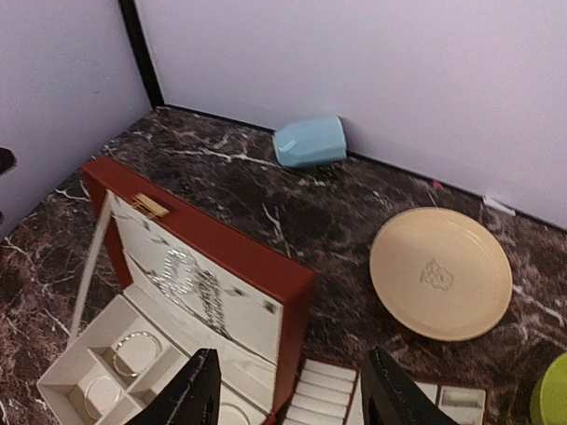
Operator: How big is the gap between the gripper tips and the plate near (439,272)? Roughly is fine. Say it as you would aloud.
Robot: Fourteen inches.
